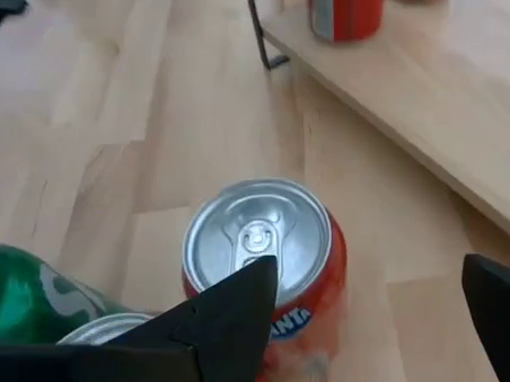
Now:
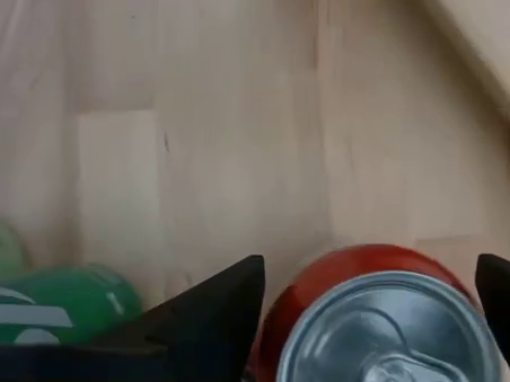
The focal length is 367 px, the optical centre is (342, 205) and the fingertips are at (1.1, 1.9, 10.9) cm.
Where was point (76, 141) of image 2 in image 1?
[133, 230]
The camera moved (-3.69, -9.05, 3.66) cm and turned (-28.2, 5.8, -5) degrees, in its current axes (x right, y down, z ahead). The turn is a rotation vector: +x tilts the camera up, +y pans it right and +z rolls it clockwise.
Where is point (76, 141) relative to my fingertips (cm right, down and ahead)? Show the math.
Match in image 1: (133, 230)
Lens distortion: small
Without the rotation = (133, 230) rotated by (28.2, -5.8, 5) degrees = (59, 9)
Shift in y = 9 - 141 = -132 px
Pixels from centre = 9 - 205 = -196 px
Depth = (focal length * move down - pixels from centre * move ahead) / shift = (367 * (-9.05) - (-196) * 3.66) / (-132) = (-3321.35 - (-717.36)) / (-132) = -2603.99 / (-132) = 19.7 cm
Right of the camera ~ -14.5 cm
Down from the camera ~ -3.5 cm
Offset = (right, down, depth) - fingertips = (-14.5, -3.5, 19.7) - (1.1, 1.9, 10.9) = (-15.6, -5.4, 8.8) cm
Would closing now pinch that exact spot? no
